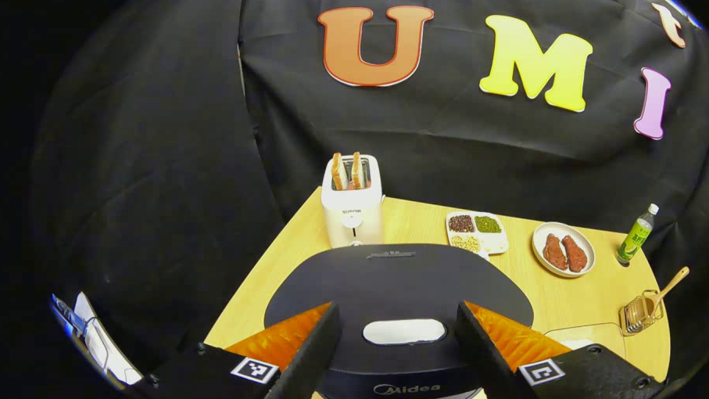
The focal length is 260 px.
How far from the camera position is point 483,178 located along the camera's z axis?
2.126 feet

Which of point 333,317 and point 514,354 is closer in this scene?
point 514,354

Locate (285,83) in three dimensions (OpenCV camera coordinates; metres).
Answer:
(-0.220, -0.382, 0.646)

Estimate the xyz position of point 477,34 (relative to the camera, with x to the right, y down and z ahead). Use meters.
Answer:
(0.270, -0.476, 0.437)

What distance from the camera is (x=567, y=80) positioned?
40.4cm

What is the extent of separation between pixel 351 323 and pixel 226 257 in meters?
0.782

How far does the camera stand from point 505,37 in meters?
0.412

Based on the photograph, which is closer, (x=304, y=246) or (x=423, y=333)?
(x=423, y=333)

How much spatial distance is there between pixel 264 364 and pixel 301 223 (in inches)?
21.23

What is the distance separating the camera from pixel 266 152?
79.2 cm

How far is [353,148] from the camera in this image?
0.709 m

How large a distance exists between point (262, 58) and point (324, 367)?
2.675 ft

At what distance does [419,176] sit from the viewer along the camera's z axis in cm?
70.1

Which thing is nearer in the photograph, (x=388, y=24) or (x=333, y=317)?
(x=333, y=317)

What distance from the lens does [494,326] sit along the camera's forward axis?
97mm

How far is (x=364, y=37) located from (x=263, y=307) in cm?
73.8

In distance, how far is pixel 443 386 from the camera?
0.101m

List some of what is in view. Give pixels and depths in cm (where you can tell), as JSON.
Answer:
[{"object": "green bottle", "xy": [637, 234]}, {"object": "chopstick holder", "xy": [638, 312]}, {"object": "white toaster", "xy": [352, 202], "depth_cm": 42.7}, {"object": "rice cooker", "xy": [398, 289]}]
